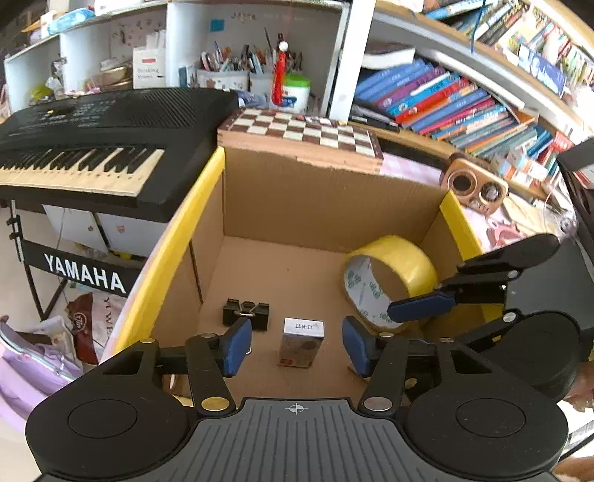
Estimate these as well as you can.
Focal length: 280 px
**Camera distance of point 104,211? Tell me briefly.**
Somewhere near 13.9 in.

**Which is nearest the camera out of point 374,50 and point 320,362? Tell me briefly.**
That would be point 320,362.

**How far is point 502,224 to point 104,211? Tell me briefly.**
About 29.6 in.

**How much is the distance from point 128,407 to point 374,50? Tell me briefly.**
Straight line: 25.9 in.

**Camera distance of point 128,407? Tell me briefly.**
Its depth is about 2.0 in.

